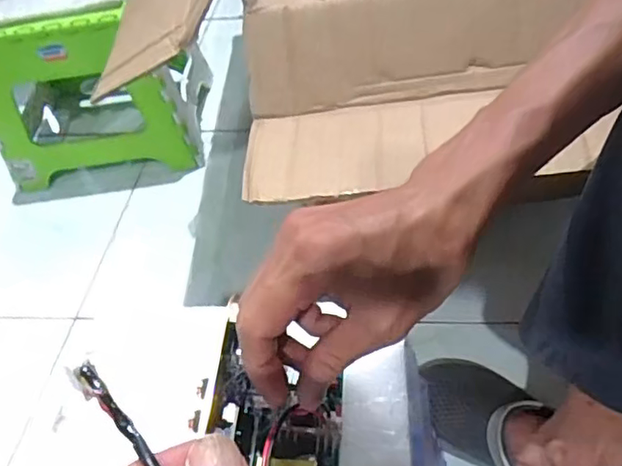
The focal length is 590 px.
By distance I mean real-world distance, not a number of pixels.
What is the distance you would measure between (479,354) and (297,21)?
439 millimetres

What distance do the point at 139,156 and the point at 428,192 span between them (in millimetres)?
777

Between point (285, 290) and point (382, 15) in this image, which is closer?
point (285, 290)

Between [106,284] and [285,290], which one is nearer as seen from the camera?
[285,290]

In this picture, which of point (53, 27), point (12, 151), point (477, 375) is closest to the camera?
point (477, 375)

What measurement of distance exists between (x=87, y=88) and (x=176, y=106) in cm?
31.2

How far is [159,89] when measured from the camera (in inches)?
35.68

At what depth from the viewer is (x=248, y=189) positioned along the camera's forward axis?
0.445 metres

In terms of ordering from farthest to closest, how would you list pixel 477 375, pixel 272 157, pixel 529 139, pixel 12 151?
1. pixel 12 151
2. pixel 477 375
3. pixel 272 157
4. pixel 529 139

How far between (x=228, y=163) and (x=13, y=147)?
0.328 metres

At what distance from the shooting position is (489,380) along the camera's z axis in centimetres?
63.4

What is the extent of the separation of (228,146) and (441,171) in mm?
790

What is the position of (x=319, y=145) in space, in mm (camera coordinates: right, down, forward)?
(7, -70, 470)

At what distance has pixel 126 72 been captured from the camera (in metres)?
0.585

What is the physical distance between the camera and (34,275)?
88.3 cm

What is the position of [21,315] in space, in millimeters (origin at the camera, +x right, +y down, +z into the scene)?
(-401, 116, 845)

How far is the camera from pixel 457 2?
0.477 meters

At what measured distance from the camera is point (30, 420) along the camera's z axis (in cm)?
74.5

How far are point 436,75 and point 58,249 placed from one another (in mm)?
661

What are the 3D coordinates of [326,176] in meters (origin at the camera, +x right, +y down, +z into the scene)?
(0.012, -0.043, 0.447)

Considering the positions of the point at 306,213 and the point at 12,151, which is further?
the point at 12,151

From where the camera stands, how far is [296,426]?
301 millimetres

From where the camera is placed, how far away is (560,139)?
0.300 meters
